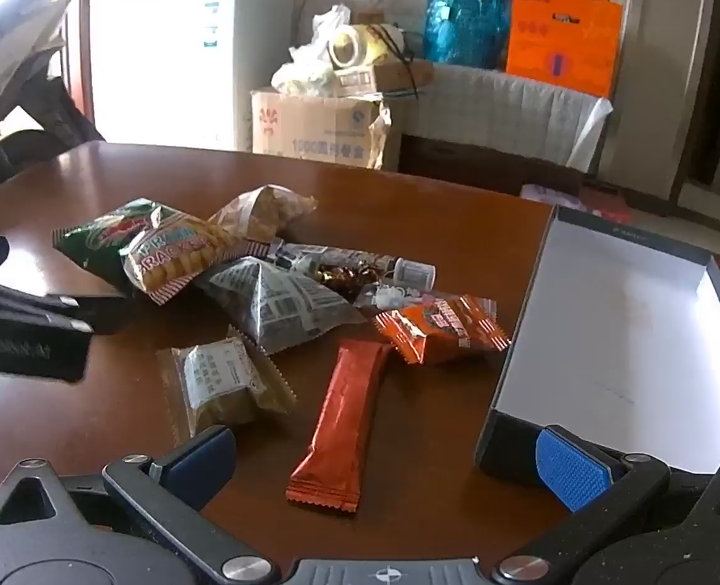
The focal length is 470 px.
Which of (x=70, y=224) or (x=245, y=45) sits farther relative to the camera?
(x=245, y=45)

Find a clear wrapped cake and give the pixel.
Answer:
[224,380]

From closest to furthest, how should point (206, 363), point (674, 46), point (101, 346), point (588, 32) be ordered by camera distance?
point (206, 363) < point (101, 346) < point (588, 32) < point (674, 46)

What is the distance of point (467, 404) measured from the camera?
0.266m

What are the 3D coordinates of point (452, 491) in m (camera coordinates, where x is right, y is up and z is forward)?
(0.045, -0.099, 0.217)

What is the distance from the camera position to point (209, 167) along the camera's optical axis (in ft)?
1.969

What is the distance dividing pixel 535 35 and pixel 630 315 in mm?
1534

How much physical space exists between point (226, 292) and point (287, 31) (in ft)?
6.799

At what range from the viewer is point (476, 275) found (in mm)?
389

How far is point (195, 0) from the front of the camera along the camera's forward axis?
1516 millimetres

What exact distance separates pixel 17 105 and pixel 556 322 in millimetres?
1271

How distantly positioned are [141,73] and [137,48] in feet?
0.395

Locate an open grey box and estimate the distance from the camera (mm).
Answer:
(629,351), 298 mm

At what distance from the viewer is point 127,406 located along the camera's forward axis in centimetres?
24.9

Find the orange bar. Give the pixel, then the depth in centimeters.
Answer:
(343, 426), 23.9 centimeters

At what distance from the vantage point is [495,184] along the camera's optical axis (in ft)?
5.896

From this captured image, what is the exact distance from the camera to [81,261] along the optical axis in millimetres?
308

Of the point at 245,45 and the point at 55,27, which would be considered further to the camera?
the point at 245,45

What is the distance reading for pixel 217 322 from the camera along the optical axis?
32.0 cm

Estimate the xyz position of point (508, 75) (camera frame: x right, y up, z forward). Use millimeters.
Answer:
(541, 820, 1569)
